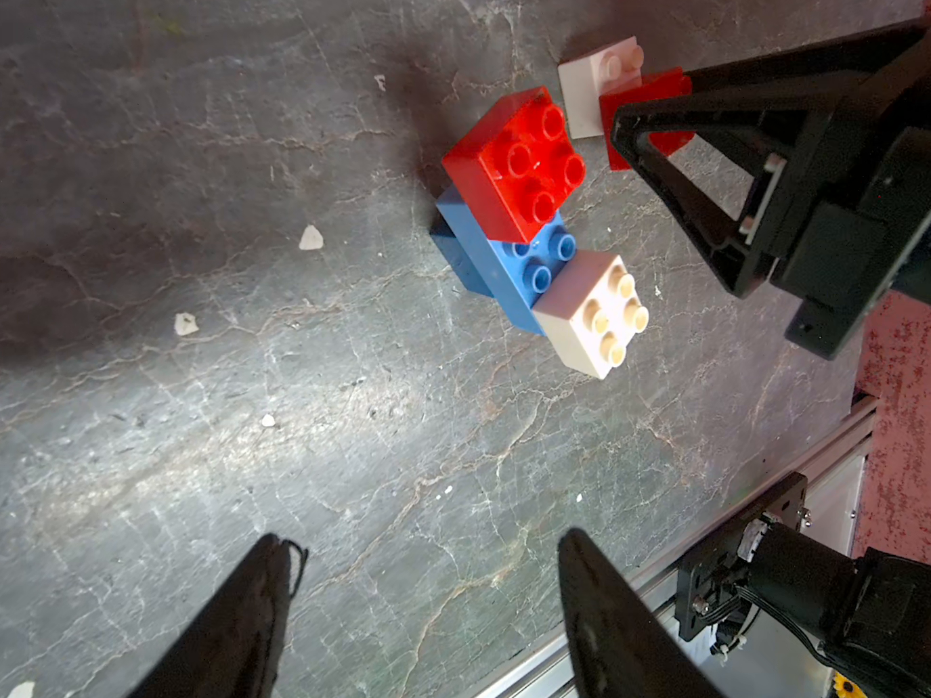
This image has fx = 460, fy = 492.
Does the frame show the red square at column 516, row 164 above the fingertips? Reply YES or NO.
YES
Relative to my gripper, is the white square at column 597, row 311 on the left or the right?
Right
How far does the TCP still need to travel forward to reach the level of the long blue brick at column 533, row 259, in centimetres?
9 centimetres
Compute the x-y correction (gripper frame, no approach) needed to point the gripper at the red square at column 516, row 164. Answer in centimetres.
Right: 3 centimetres and up: 6 centimetres
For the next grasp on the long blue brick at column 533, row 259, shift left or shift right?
Right
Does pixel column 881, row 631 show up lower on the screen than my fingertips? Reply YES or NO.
YES
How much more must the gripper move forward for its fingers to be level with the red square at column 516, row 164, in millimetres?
71 millimetres
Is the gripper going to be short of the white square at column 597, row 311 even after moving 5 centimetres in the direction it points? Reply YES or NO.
YES
